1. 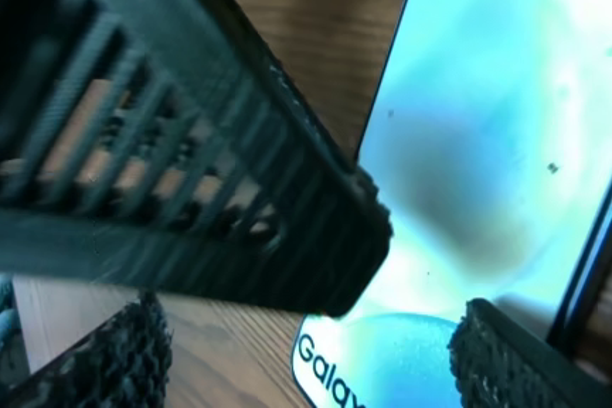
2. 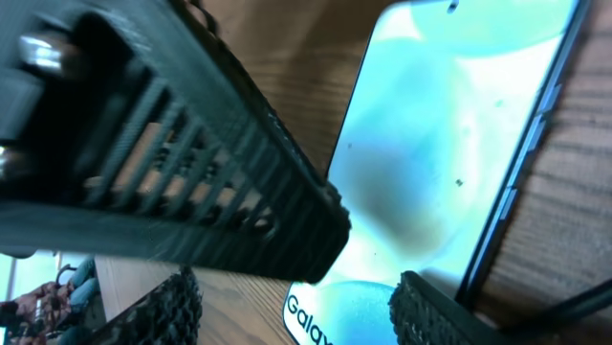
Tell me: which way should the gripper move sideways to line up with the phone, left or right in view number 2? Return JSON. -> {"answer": "right"}
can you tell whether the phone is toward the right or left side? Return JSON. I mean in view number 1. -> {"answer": "right"}
